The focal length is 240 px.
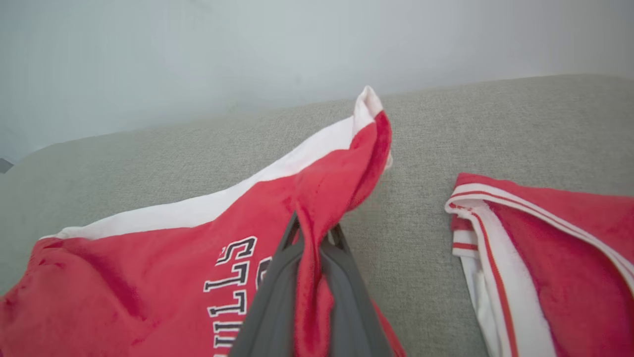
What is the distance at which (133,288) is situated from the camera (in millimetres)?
153

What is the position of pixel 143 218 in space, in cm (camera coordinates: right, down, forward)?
(-14.9, 3.5, 20.9)

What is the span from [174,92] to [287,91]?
11.69 inches

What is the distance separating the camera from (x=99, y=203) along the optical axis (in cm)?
27.1

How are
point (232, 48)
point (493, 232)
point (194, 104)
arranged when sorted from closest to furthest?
1. point (493, 232)
2. point (232, 48)
3. point (194, 104)

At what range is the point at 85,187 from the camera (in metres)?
0.303

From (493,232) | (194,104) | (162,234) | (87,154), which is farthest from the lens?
(194,104)

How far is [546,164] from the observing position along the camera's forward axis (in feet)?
0.579

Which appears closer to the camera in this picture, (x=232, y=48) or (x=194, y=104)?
(x=232, y=48)

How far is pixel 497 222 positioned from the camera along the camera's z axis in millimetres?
137

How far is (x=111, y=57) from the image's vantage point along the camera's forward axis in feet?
1.798

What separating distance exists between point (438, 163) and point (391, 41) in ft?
1.066

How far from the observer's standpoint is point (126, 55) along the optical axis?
53.5 centimetres

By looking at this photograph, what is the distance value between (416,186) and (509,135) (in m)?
0.096

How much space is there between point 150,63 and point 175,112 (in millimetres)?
148

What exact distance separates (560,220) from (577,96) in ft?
0.604

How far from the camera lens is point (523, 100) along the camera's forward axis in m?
0.227

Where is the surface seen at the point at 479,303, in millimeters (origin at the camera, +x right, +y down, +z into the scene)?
(88, 67, 127)

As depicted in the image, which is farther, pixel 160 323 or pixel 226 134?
pixel 226 134

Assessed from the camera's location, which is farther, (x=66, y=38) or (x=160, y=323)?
(x=66, y=38)

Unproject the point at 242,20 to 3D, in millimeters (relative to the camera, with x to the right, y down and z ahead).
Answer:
(-130, -285, 432)

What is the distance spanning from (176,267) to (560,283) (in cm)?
21.1

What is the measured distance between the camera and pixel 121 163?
12.44 inches
